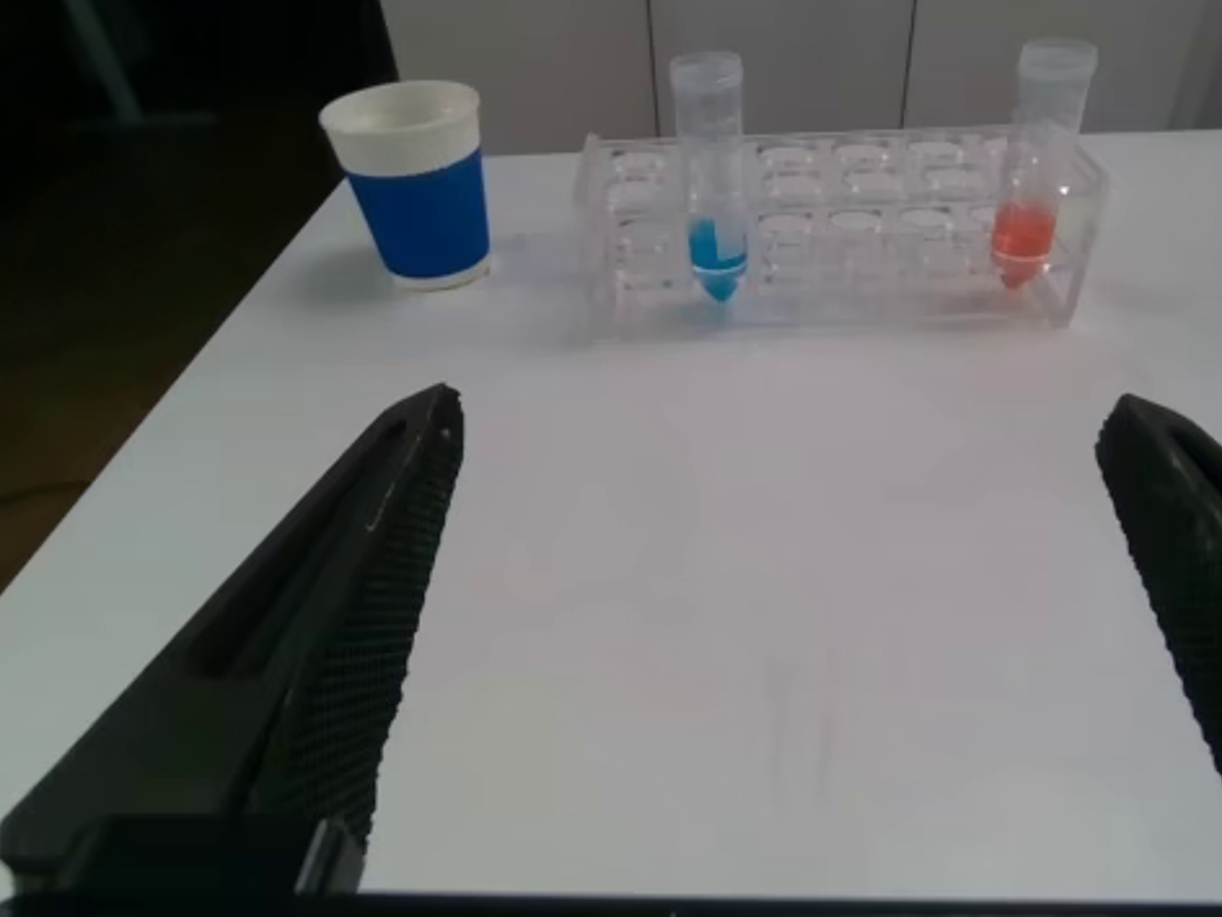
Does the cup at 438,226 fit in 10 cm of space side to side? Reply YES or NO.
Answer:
YES
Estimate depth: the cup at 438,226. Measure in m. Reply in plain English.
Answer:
The cup at 438,226 sits 0.439 m from the camera.
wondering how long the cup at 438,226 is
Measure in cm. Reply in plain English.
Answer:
A ruler laid along the cup at 438,226 would read about 10.8 cm.
